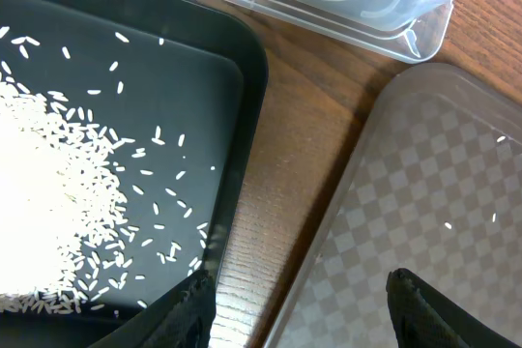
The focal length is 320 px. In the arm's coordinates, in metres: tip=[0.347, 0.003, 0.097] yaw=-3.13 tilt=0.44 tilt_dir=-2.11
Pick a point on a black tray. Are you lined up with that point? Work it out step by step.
Black tray: at (194, 78)
Spot straight below the gripper: (257, 212)
Offset right in the picture ≈ -0.037 m
Offset up in the picture ≈ 0.080 m
Picture right, in the arm's axes = (cos(yaw), sin(yaw)) = (cos(-3.13), sin(-3.13)) = (-1.000, -0.012)
Picture up, in the arm's axes = (-sin(yaw), cos(yaw)) = (0.012, -1.000)
Move = offset right × picture right + offset up × picture up = -0.037 × (-1.000, -0.012) + 0.080 × (0.012, -1.000) = (0.038, -0.080) m
Goal = tip + move = (0.347, 0.003) + (0.038, -0.080) = (0.385, -0.077) m
Length of the move = √(0.038² + (-0.080)²) = 0.089 m
Lined up (within 0.02 m)? 0.089 ≥ 0.02, so no
